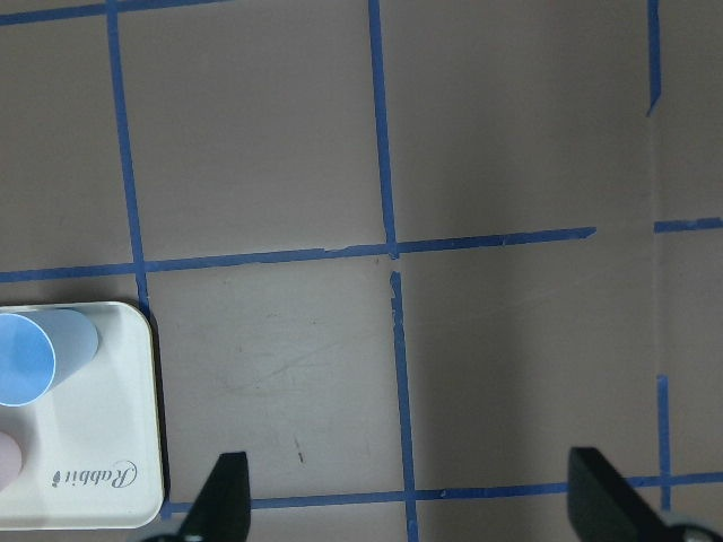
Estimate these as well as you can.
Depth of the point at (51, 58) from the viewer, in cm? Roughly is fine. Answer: 48
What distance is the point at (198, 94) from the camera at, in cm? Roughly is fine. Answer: 48
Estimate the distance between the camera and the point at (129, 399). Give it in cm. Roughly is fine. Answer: 50
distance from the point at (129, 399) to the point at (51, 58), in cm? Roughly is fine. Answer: 33
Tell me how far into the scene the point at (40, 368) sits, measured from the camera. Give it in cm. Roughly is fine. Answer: 48
